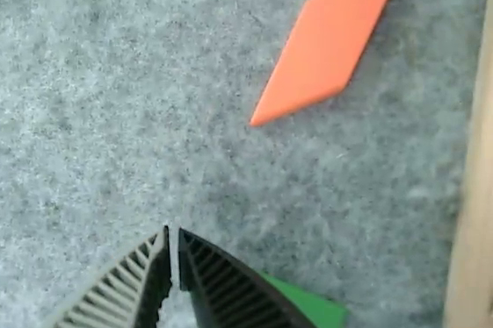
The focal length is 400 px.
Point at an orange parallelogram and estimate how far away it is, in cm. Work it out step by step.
Pixel: (326, 49)
Edge pixels: (289, 35), (356, 67)
Span in pixels = sqrt((356 - 289)^2 + (67 - 35)^2) = 74 px
True span: about 2.5 cm
Distance = focal length * true span / span in pixels = 400 * 2.5 / 74 = 13.5 cm
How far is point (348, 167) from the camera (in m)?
0.138
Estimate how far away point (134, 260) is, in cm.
11.3
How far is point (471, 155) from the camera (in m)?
0.130
